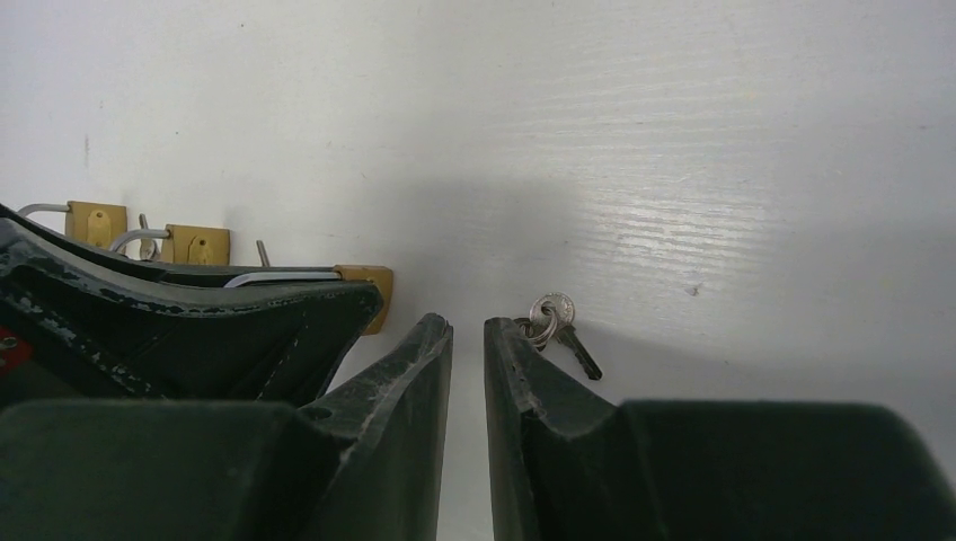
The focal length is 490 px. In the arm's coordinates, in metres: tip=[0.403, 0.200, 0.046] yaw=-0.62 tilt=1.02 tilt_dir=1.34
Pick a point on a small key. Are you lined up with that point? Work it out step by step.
Small key: at (566, 337)
Spot straight below the gripper: (519, 320)
Gap right in the image ≈ 0.018 m
Gap up in the image ≈ -0.005 m
Image right, in the arm's axes = (cos(yaw), sin(yaw)) = (cos(-0.62), sin(-0.62)) = (0.814, -0.581)
Image up, in the arm's axes = (-sin(yaw), cos(yaw)) = (0.581, 0.814)
Move = gap right * image right + gap up * image up = 0.018 * (0.814, -0.581) + (-0.005) * (0.581, 0.814) = (0.012, -0.015) m
New position = tip + move = (0.403, 0.200) + (0.012, -0.015) = (0.415, 0.185) m
Distance to move = sqrt(0.012^2 + (-0.015)^2) = 0.019 m
Lined up (within 0.02 m)? 0.019 < 0.02, so yes
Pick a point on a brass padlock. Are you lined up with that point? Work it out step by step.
Brass padlock: at (94, 225)
Spot straight below the gripper: (519, 320)
Gap right in the image ≈ -0.303 m
Gap up in the image ≈ 0.051 m
Image right, in the arm's axes = (cos(yaw), sin(yaw)) = (cos(-0.62), sin(-0.62)) = (0.814, -0.581)
Image up, in the arm's axes = (-sin(yaw), cos(yaw)) = (0.581, 0.814)
Move = gap right * image right + gap up * image up = -0.303 * (0.814, -0.581) + 0.051 * (0.581, 0.814) = (-0.217, 0.218) m
New position = tip + move = (0.403, 0.200) + (-0.217, 0.218) = (0.186, 0.418) m
Distance to move = sqrt((-0.217)^2 + 0.218^2) = 0.308 m
Lined up (within 0.02 m)? 0.308 >= 0.02, so no
